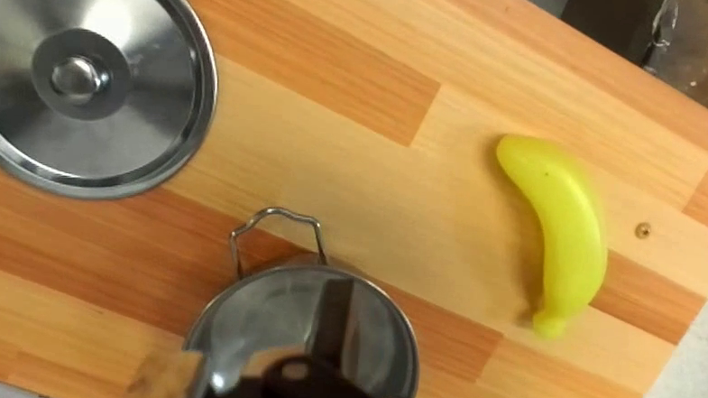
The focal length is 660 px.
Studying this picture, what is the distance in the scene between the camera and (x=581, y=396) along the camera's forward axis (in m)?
0.322

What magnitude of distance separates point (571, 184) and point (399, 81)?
0.279 feet

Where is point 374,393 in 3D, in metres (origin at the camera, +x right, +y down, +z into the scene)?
(0.010, 0.091, 0.308)

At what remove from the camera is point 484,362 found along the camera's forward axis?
0.314 m

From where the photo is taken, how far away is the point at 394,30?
0.907 ft

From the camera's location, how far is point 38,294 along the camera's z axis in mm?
295

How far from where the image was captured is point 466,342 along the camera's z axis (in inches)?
12.24

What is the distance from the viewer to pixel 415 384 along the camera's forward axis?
0.289 meters

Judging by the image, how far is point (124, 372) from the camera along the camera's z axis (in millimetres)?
305

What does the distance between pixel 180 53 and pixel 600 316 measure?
0.732ft

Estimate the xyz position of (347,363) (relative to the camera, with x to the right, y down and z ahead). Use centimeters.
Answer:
(-0.1, 3.3, 13.3)

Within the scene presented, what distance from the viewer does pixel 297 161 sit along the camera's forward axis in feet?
0.940

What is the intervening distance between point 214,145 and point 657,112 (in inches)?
7.71

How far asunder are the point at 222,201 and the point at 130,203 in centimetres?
3.7

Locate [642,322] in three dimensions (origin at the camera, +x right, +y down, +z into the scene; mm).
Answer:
(144, 61, 314)

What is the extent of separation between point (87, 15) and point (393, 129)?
0.125 m

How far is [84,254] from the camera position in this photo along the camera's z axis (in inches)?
11.47

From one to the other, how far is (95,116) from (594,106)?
0.209m

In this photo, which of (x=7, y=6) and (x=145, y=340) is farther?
(x=145, y=340)

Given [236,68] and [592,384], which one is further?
[592,384]
